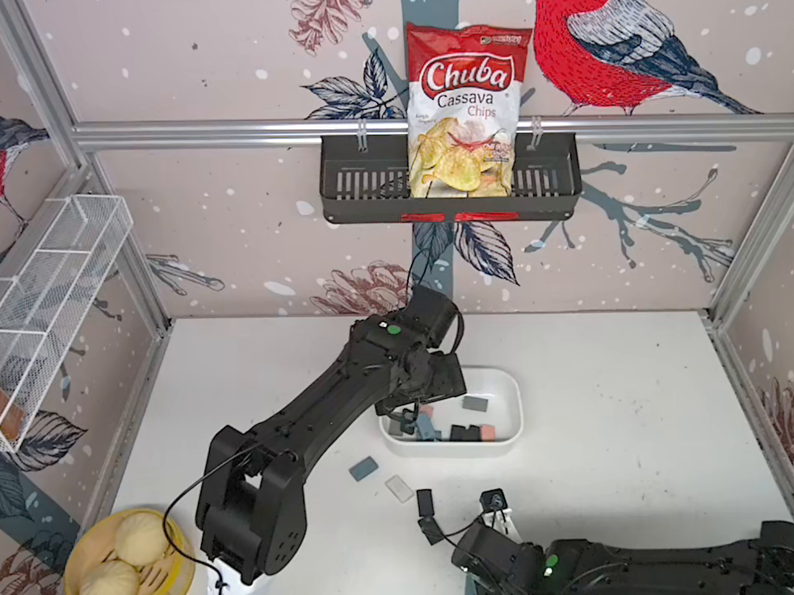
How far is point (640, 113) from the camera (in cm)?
96.4
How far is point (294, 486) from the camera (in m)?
0.52
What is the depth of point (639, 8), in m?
0.85
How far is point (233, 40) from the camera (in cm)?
87.3
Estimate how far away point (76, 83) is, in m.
0.91
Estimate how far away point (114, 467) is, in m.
1.07
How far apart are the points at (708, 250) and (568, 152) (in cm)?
44.6
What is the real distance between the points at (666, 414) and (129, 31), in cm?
107.0
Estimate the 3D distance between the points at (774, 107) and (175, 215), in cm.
104.4
